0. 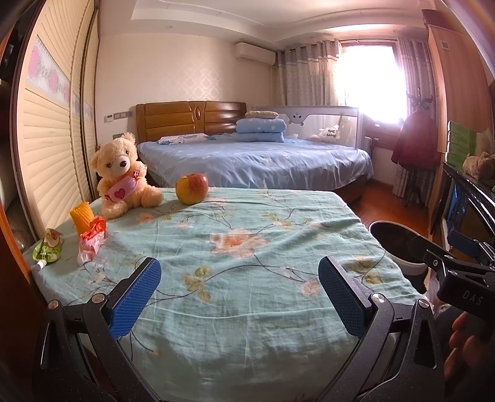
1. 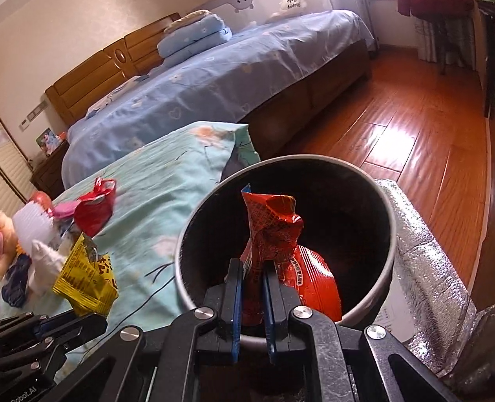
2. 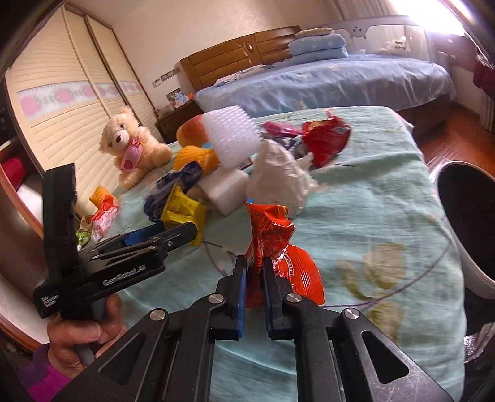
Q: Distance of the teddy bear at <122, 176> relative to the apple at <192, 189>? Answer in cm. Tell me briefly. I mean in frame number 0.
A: Roughly 19.0 centimeters.
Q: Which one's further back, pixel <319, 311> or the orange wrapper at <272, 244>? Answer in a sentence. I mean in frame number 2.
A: It's the orange wrapper at <272, 244>.
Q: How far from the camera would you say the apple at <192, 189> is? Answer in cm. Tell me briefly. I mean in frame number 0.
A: Roughly 48.3 centimeters from the viewpoint.
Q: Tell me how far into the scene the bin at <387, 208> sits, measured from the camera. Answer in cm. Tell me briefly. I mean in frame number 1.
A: Roughly 17.5 centimeters from the viewpoint.
